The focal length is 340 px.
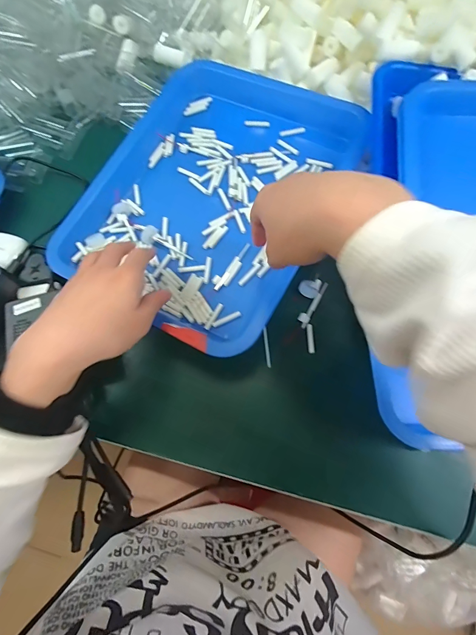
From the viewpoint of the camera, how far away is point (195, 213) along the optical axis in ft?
1.300

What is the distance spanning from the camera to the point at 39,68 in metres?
0.443

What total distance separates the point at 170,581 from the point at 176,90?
568mm

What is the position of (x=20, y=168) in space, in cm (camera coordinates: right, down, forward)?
(-28.0, -19.2, 43.6)

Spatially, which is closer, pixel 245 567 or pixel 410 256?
pixel 410 256

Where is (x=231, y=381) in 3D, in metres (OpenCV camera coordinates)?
(-0.008, 0.071, 0.374)

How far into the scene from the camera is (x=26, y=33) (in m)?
0.437

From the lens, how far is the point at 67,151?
18.08 inches

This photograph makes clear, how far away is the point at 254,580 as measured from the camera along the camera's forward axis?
38.2 centimetres

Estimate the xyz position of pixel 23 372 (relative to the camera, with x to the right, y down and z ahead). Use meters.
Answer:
(-0.134, 0.034, 0.211)

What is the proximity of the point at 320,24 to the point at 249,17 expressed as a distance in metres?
0.097

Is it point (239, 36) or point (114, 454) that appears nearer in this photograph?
point (239, 36)

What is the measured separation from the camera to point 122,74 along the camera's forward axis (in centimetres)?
45.0

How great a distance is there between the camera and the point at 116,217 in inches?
15.83

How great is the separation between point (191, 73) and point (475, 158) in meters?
0.351

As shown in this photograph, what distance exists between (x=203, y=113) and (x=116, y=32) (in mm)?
159

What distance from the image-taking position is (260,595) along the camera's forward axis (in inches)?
14.32

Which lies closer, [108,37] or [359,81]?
[359,81]

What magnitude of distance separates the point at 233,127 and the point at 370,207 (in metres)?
0.342

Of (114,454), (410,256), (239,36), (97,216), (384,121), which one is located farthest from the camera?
(114,454)

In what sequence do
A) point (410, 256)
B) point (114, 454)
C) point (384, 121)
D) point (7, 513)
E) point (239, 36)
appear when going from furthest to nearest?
point (114, 454) > point (239, 36) > point (384, 121) > point (7, 513) > point (410, 256)

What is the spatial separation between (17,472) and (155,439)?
0.151 meters

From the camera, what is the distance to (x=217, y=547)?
42.8cm
